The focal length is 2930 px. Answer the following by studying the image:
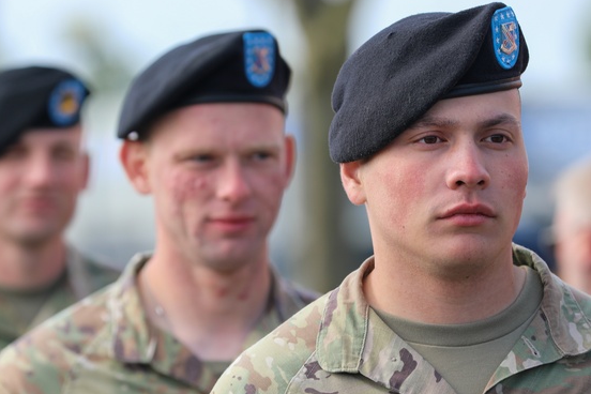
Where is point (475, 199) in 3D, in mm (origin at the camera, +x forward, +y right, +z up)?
(5404, 332, -5)

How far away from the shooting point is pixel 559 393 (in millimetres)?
5532

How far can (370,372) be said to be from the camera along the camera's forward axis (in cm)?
563

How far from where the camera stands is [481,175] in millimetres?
5386

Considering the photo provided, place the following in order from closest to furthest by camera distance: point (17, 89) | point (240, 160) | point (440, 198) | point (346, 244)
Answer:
point (440, 198)
point (240, 160)
point (17, 89)
point (346, 244)

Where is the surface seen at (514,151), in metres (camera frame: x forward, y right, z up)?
(5.55, 0.41, 0.09)

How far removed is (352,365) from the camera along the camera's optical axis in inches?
223

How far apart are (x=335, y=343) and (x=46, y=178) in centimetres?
418

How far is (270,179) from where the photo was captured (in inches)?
311

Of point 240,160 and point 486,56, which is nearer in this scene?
point 486,56

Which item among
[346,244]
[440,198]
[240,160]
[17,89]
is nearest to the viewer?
[440,198]

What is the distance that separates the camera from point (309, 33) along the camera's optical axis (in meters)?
21.8

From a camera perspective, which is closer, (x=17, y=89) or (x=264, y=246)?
(x=264, y=246)

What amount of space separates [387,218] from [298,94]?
17.9 m

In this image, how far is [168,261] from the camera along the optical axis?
8.05 m

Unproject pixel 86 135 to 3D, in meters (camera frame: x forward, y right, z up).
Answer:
(10.61, -0.76, 0.22)

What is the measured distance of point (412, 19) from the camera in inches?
225

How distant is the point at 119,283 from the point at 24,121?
1.81 metres

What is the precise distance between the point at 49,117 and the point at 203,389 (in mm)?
2508

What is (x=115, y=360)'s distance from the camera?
7.76 metres

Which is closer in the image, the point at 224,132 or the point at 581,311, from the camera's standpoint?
the point at 581,311

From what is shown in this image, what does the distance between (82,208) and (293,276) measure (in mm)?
16808

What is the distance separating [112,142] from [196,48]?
110ft
